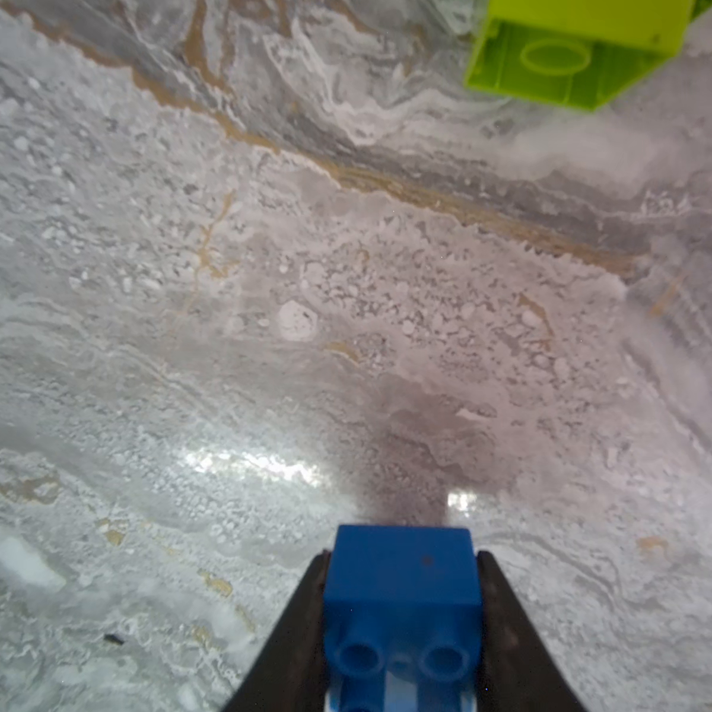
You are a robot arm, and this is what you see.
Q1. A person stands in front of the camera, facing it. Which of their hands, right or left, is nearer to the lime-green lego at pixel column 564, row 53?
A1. left

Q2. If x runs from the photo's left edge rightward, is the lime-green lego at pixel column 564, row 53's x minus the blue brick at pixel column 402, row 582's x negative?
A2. no

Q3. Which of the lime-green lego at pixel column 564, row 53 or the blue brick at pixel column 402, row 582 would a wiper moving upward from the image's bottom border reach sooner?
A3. the blue brick

